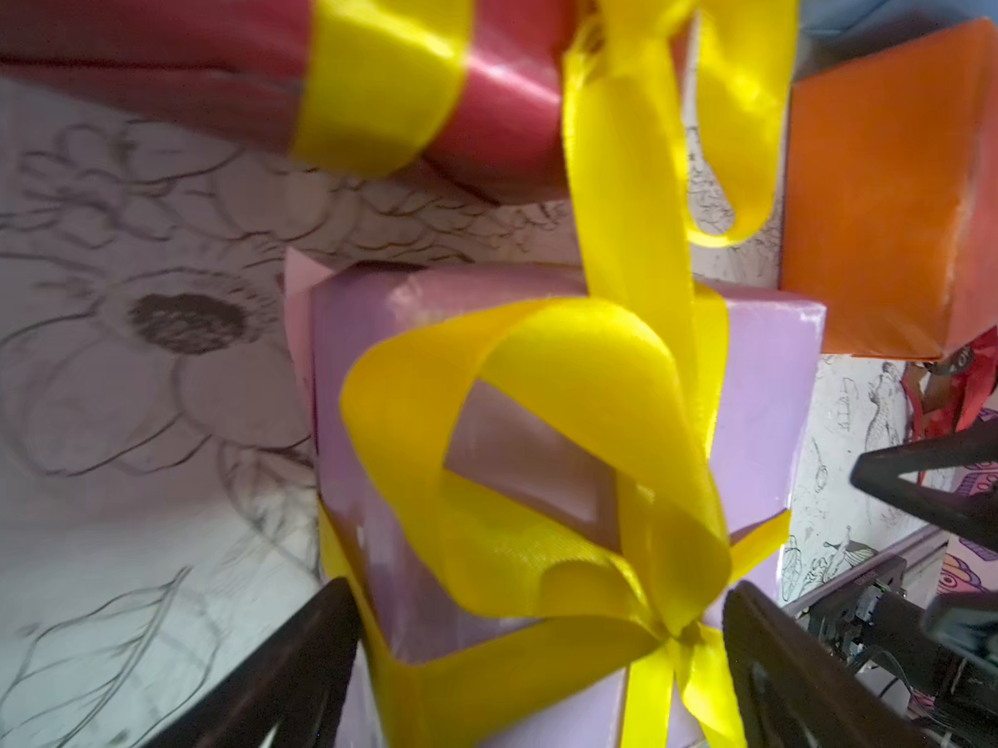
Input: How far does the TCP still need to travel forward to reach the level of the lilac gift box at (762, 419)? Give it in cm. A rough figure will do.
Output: 4
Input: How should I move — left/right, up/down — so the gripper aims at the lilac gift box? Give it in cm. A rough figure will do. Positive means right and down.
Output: (+6, -2)
